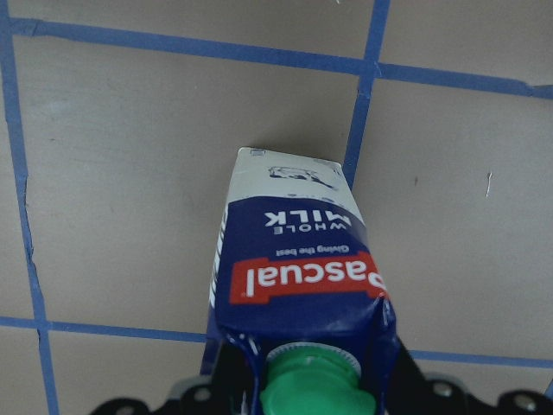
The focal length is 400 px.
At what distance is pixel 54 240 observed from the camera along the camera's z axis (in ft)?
1.03

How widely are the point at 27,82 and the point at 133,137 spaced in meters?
0.08

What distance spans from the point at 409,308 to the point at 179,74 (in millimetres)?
262

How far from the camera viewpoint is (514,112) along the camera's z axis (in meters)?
0.28

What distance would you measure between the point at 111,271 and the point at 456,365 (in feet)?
1.05

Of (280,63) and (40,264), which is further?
(40,264)

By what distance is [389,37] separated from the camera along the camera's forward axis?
25.8 centimetres

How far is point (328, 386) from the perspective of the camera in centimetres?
11.9

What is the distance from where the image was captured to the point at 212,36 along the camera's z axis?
0.842 ft

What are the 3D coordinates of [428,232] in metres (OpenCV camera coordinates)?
(0.115, 0.021, 0.315)

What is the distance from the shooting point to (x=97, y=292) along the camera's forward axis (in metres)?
0.33

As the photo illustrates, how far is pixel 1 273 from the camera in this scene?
0.33 m

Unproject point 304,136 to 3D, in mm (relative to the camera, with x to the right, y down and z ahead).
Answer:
(16, -49, 283)

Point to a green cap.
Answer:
[312, 385]

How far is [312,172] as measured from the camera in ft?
0.77

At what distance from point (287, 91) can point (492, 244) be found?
8.04 inches

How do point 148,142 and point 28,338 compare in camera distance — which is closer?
point 148,142

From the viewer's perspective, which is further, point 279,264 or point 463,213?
point 463,213
